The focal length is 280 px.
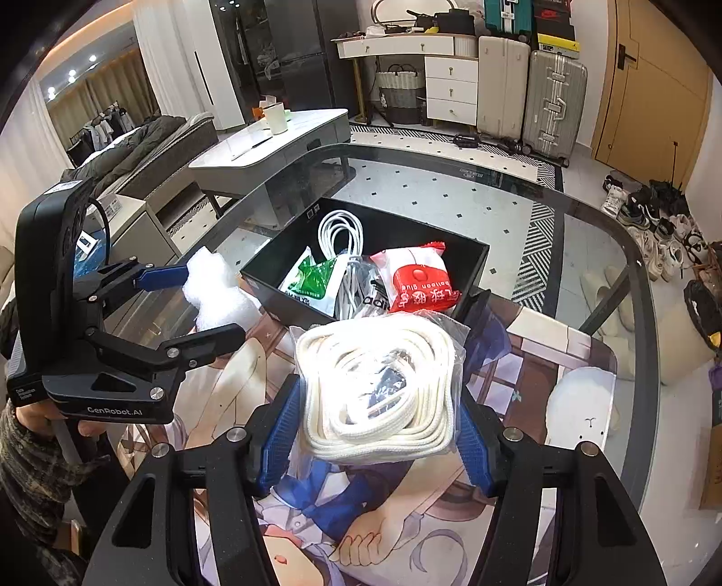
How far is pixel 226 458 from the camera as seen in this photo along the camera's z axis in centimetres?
6.3

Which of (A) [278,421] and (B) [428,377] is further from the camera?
(B) [428,377]

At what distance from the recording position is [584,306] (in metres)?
0.65

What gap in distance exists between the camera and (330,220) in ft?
0.84

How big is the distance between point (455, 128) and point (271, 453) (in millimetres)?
2062

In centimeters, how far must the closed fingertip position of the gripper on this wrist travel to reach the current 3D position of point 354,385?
2.2

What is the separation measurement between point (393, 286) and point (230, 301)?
0.11 m

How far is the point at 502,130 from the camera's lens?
4.333ft

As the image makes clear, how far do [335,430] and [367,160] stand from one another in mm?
569

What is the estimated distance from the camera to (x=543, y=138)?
3.856ft

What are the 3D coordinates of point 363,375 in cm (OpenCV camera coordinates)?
(-0.5, 2.6, 11.2)

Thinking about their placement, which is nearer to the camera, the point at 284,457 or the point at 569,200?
the point at 284,457

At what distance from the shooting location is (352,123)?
5.926 feet

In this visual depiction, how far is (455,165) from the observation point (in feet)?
1.42

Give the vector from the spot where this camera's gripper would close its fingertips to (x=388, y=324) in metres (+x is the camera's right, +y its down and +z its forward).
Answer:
(0.005, -0.031, -0.011)

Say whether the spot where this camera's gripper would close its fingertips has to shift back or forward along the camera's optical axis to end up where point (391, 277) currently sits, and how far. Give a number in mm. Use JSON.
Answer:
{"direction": "forward", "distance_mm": 75}

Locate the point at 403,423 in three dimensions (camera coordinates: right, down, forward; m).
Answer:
(0.011, 0.042, 0.099)

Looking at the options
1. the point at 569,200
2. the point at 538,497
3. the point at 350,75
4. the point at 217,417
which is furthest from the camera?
the point at 350,75

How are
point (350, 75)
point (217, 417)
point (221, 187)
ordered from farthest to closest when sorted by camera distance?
1. point (350, 75)
2. point (221, 187)
3. point (217, 417)

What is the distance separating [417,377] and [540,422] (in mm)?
162

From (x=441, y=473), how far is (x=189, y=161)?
1.98 metres

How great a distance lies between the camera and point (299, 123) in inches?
37.68

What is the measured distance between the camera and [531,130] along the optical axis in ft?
3.90

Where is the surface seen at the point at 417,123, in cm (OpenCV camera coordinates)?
(30.8, -136.9, 165.2)

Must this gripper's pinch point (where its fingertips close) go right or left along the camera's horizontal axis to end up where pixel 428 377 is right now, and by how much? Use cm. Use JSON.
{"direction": "right", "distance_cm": 2.0}

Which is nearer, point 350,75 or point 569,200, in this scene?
point 569,200

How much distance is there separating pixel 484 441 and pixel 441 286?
135 mm
